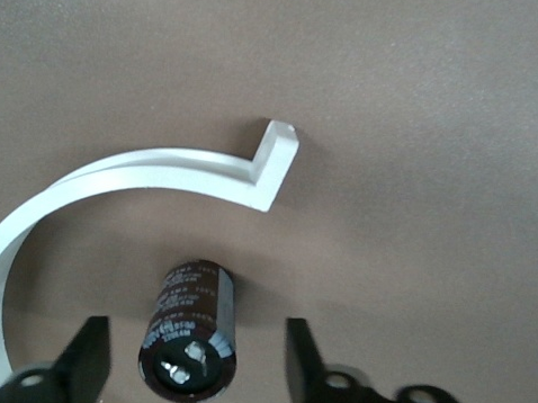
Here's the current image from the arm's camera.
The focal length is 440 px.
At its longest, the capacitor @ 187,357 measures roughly 4.9 centimetres.
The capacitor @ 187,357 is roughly 2.6 centimetres across.
